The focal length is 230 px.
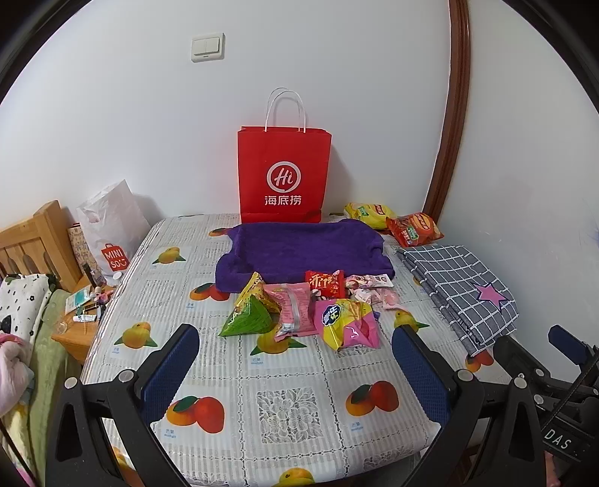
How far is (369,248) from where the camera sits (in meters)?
0.534

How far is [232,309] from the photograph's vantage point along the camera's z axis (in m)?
0.388

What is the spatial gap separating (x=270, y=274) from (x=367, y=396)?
10.52 inches

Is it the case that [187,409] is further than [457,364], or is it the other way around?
[457,364]

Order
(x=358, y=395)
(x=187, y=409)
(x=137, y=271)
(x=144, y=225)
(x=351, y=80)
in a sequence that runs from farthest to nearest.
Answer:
1. (x=144, y=225)
2. (x=351, y=80)
3. (x=137, y=271)
4. (x=358, y=395)
5. (x=187, y=409)

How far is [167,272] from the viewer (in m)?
0.452

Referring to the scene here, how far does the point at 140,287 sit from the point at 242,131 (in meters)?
0.416

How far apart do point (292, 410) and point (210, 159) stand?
643 mm

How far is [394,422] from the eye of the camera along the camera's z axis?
0.737 feet

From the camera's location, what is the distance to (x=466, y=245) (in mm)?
659

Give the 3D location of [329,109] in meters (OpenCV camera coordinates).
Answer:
(0.086, -0.387, 0.585)

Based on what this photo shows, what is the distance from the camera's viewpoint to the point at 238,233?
54.6 centimetres

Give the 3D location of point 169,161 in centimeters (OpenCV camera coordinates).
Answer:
(-38.5, -25.2, 58.4)

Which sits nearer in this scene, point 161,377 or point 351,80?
point 161,377

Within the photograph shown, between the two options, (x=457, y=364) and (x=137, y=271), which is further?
(x=137, y=271)

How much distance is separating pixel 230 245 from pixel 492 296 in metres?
0.673

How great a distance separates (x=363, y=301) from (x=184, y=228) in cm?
52.7

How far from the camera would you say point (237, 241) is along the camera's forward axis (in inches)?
20.14

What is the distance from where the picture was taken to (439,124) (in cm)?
64.1

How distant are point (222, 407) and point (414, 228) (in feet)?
2.117

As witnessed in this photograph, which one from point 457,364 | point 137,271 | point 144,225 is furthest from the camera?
point 144,225

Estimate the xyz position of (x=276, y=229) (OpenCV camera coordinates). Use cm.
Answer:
(-5.8, -3.6, 59.5)

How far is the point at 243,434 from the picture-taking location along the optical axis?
207 mm
